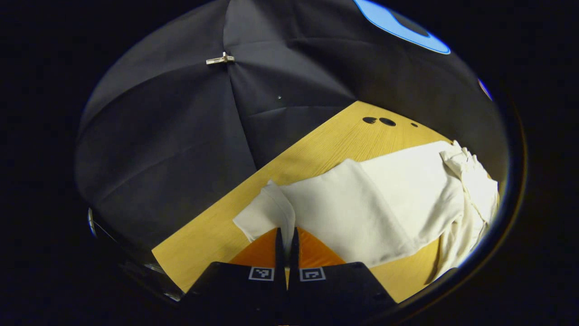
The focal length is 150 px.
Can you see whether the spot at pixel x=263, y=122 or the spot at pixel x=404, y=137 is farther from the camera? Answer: spot at pixel x=263, y=122
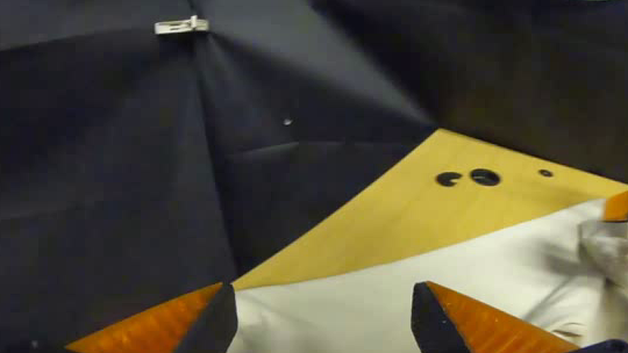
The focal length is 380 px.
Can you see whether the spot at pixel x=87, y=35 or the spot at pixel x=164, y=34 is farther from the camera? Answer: spot at pixel x=164, y=34
